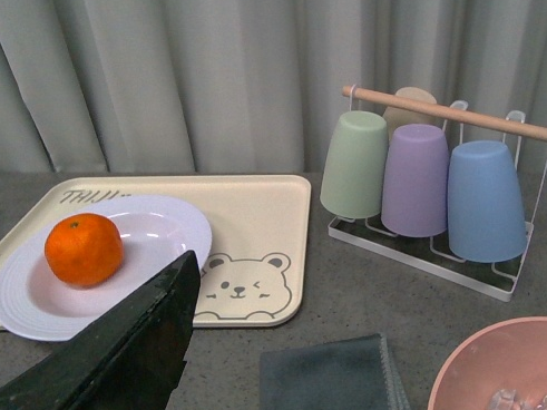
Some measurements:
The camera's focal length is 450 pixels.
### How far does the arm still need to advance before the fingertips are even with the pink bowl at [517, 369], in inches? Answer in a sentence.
Measured along the approach axis, the fingertips are short of the pink bowl at [517, 369] by 5.5 in.

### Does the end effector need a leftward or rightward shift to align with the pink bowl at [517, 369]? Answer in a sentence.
With the gripper as reference, the pink bowl at [517, 369] sits to the right.

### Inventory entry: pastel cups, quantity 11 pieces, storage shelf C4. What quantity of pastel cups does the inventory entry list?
11 pieces

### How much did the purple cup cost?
I can't tell from the photo what the purple cup cost.

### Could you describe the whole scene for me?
Several household items are set out on a dark grey surface in front of a grey curtain. On the left, a pale plate with an orange fruit rests on a cream tray, while pastel cups hang upside down on a rack to the right. A folded dark cloth and part of a pink bowl are in the foreground, and a dark gripper part reaches in from the lower left.

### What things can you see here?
I can see an orange fruit on a plate, a cream tray with a bear drawing, cups on a drying rack, a folded dark grey cloth, part of a pink bowl, and a grey curtain.

